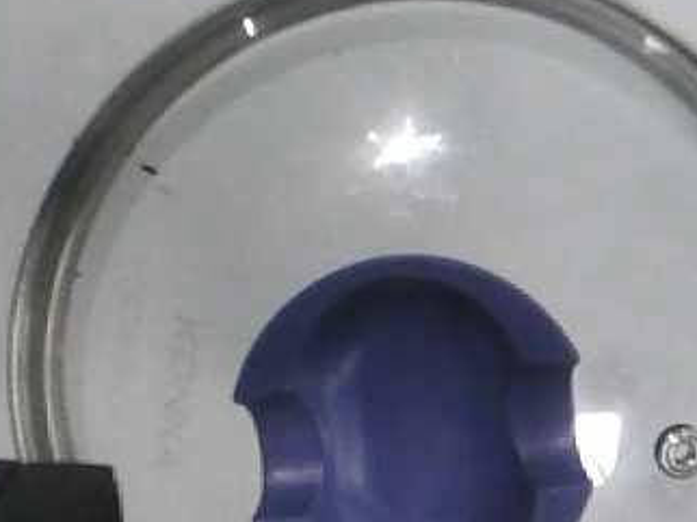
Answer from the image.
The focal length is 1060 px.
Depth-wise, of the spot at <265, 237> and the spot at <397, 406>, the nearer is the spot at <397, 406>.
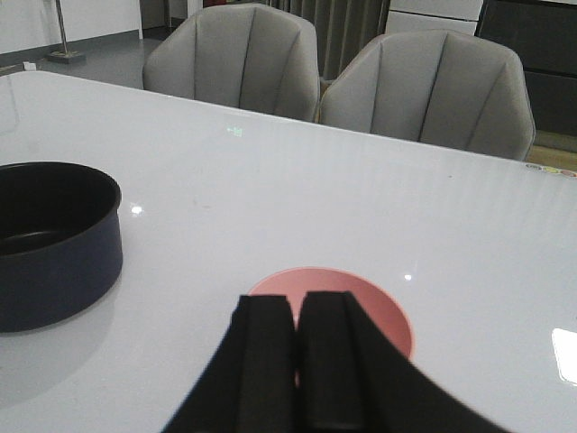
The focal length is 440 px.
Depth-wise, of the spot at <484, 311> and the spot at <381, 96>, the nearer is the spot at <484, 311>.
